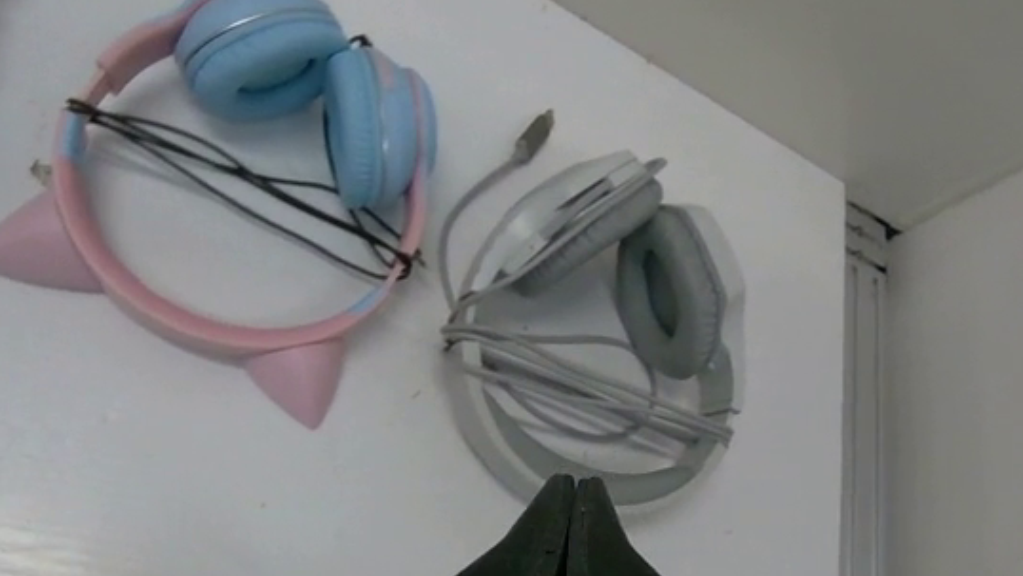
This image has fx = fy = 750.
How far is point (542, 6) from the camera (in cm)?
58.0
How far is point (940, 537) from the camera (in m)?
0.63
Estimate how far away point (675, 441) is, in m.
0.51
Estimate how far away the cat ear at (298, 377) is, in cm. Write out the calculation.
Physical size ≈ 4.4 cm
Opposite edges: (293, 349), (309, 427)
Size in the image = √((309 − 293)² + (427 − 349)²) = 80 px
Depth = focal length × physical size ÷ size in the image = 750 × 4.4 ÷ 80 = 41.3 cm
